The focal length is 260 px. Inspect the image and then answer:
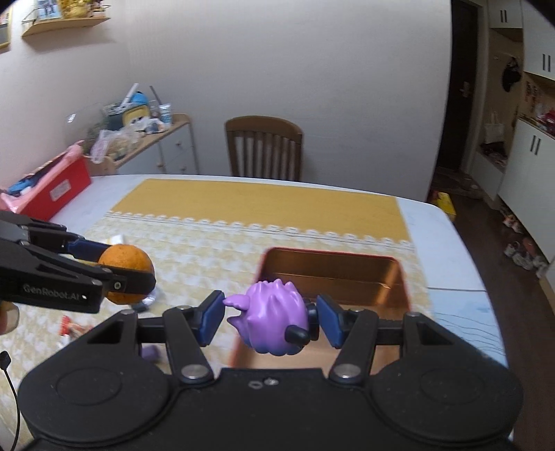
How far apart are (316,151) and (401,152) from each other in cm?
43.3

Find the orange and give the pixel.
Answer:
[123, 264]

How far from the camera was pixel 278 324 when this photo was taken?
12.5 cm

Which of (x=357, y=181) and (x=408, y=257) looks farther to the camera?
(x=357, y=181)

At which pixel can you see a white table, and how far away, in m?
(447, 243), 0.428 m

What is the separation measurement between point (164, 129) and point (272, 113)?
0.52 m

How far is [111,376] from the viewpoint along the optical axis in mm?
47

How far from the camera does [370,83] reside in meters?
0.95

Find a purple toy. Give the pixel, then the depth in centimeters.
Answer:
[272,317], 12.6 centimeters

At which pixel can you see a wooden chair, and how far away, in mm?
(264, 146), 1201 mm

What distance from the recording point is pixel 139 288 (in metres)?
0.16

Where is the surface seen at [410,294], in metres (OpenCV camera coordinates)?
(0.207, 0.084, 0.340)

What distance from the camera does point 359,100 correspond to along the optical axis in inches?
39.94

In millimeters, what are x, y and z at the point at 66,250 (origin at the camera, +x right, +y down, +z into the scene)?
(-173, 11, 166)

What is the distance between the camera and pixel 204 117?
1206 mm

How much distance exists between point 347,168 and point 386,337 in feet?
4.13

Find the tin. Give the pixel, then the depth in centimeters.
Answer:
[333,257], 33.4 centimeters

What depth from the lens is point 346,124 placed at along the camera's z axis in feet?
3.62

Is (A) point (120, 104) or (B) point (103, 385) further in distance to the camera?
(A) point (120, 104)

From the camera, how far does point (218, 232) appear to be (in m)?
0.47

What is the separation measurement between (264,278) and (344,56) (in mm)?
1075

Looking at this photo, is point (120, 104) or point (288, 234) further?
point (120, 104)
